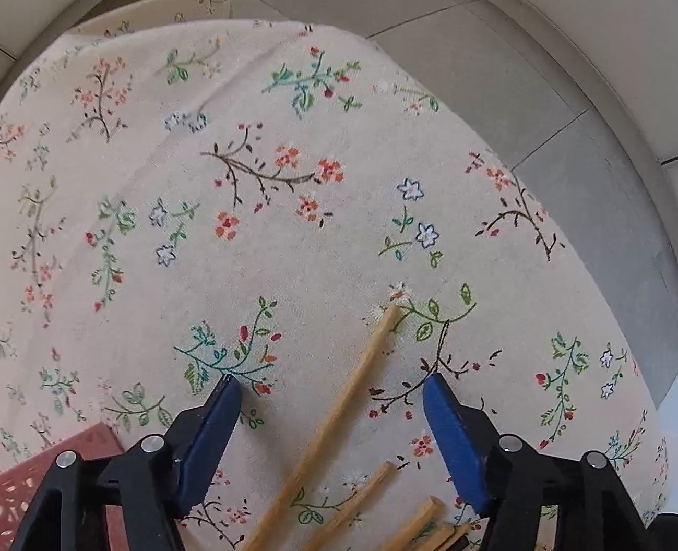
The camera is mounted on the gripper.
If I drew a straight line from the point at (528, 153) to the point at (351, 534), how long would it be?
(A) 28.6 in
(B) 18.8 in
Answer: B
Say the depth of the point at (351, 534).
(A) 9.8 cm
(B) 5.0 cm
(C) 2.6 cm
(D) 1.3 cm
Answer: A
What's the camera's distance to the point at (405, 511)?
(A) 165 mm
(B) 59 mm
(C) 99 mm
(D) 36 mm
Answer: C
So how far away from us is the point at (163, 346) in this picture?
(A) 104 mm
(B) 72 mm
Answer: A
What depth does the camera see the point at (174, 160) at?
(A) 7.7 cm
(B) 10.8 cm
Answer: B
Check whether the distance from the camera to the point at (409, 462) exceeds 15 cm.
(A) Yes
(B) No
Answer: B
